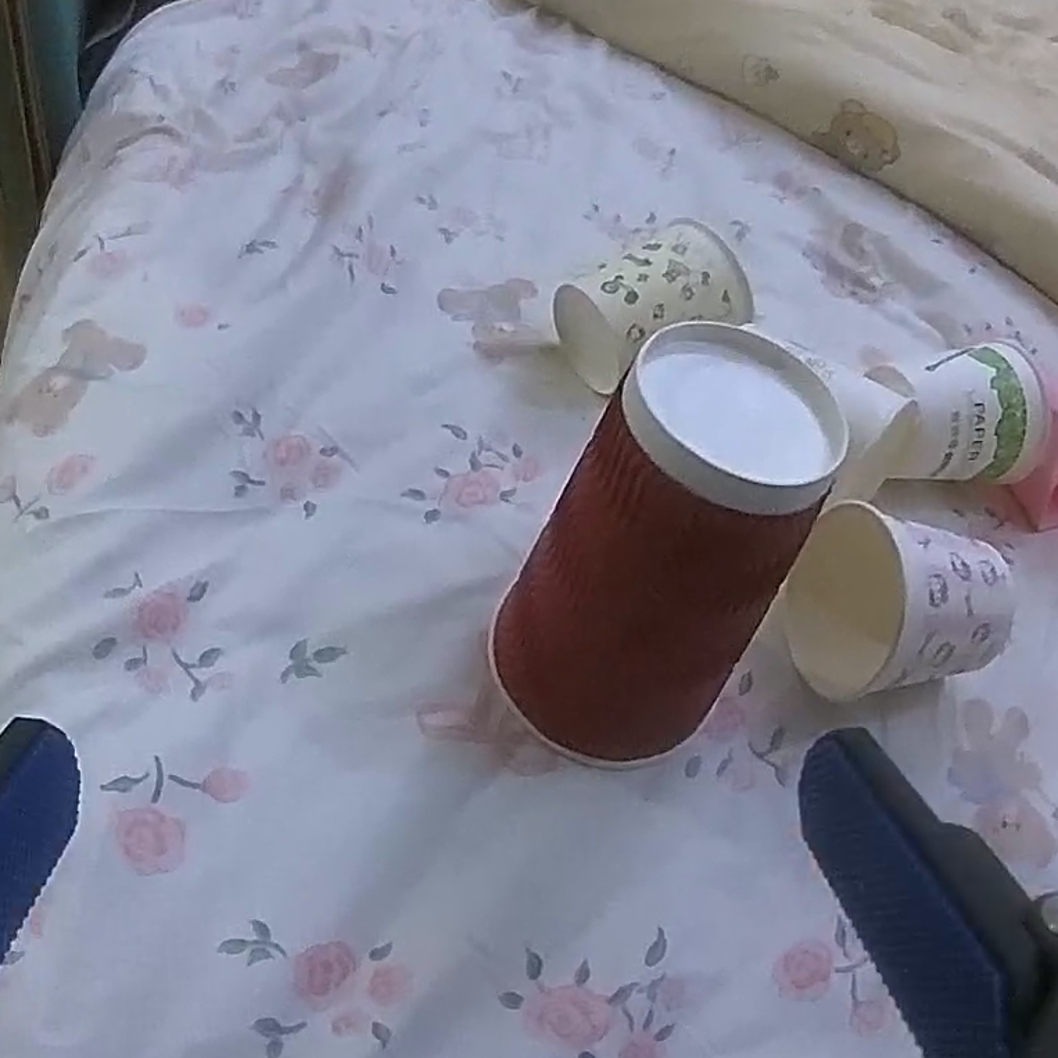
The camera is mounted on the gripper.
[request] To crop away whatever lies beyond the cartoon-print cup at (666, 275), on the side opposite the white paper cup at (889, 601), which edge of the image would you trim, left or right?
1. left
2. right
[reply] 1
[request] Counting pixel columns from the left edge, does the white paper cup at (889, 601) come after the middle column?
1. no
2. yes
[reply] 2
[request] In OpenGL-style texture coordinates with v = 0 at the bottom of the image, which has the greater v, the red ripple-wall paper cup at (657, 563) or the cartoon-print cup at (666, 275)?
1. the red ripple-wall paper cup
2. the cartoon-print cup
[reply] 2
